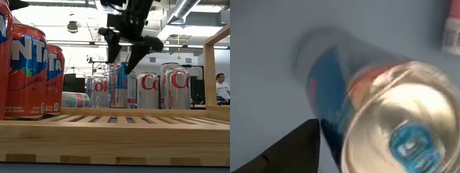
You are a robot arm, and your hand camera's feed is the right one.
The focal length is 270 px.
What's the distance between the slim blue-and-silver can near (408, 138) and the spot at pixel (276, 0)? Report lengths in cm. roughly 13.8 centimetres
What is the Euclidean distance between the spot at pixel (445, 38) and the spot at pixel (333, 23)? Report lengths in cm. roughly 9.0 centimetres
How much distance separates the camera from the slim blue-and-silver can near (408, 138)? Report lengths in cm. roughly 9.1 centimetres
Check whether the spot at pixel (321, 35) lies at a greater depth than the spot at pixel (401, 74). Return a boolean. true
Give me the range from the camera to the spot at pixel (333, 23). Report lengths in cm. roughly 20.2 centimetres
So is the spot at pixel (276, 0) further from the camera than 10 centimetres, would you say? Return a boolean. true
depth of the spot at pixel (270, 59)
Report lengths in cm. roughly 19.7 centimetres
